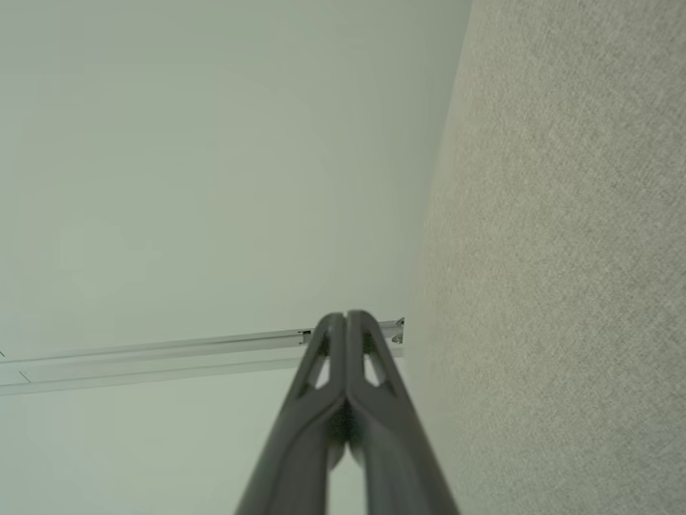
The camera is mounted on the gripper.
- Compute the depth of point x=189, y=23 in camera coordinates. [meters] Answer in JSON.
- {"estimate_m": 0.677}
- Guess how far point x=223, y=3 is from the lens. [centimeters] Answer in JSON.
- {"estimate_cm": 66.3}
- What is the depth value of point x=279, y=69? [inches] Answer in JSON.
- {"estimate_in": 29.2}
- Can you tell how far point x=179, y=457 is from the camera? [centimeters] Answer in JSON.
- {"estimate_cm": 97.9}
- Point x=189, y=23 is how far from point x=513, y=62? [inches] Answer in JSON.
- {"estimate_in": 21.2}
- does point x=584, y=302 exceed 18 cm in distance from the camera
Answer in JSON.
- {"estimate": true}
